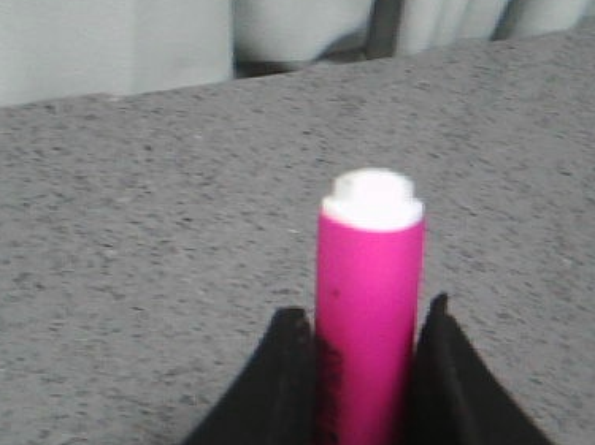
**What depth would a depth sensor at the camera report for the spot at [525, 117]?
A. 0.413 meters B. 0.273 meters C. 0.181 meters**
A. 0.413 meters

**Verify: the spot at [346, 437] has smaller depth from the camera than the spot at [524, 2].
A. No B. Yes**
B. Yes

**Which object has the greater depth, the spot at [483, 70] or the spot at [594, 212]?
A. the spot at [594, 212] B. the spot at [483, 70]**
B. the spot at [483, 70]

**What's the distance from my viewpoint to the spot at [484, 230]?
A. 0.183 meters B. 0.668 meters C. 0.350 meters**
C. 0.350 meters

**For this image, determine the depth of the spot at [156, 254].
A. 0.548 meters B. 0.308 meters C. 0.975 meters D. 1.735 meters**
B. 0.308 meters

